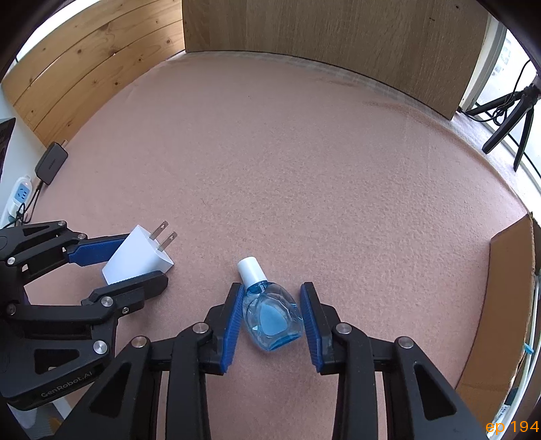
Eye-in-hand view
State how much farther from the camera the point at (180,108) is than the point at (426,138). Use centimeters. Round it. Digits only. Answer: 3
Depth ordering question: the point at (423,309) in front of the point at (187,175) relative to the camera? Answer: yep
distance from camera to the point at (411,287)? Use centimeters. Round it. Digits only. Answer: 12
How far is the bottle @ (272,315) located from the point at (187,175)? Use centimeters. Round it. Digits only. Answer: 13
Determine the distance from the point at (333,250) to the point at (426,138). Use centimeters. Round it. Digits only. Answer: 19
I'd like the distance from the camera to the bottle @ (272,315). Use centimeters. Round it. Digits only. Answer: 11
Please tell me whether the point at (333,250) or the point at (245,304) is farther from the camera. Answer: point at (333,250)
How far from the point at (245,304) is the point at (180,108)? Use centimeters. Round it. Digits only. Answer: 24
